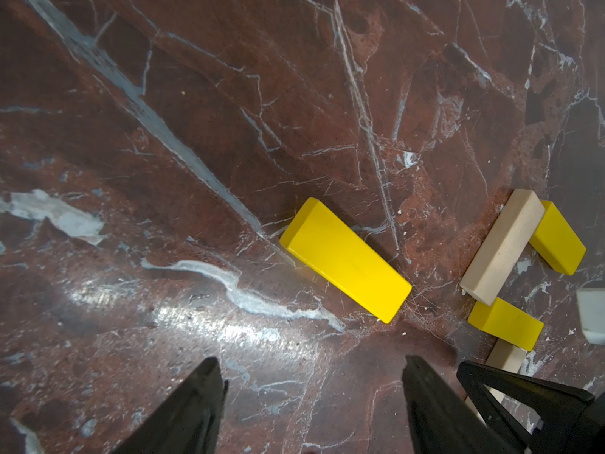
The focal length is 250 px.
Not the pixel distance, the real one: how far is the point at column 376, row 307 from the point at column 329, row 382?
roughly 6.5 centimeters
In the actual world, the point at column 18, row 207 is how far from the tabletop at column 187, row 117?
roughly 7.3 centimeters
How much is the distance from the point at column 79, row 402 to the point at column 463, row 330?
roughly 26.8 centimeters
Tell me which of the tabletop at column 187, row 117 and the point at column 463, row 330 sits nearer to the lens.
the tabletop at column 187, row 117
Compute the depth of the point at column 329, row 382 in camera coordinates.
roughly 18.0 centimeters
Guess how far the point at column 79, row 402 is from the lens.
roughly 12.9 centimeters
